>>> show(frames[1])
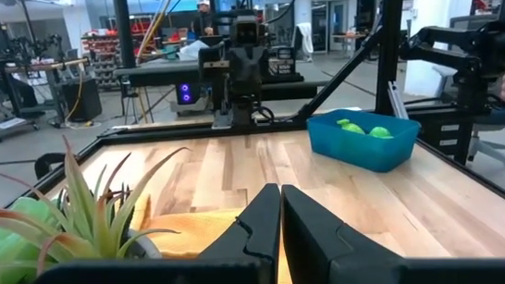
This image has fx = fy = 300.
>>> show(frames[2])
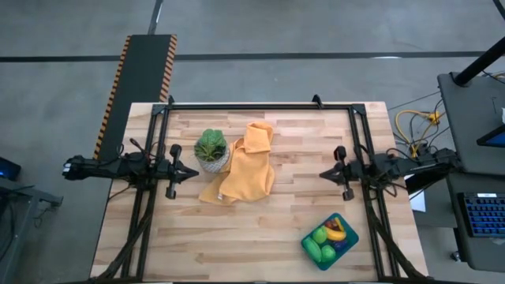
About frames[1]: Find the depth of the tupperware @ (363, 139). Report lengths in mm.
Roughly 556 mm from the viewpoint.
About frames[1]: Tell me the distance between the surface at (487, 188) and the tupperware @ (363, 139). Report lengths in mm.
My estimate is 212 mm.
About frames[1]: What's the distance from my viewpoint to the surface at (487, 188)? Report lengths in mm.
I'd estimate 494 mm.
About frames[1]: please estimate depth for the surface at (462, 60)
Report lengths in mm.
It's roughly 757 mm from the lens.
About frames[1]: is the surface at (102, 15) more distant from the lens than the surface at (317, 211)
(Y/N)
Y
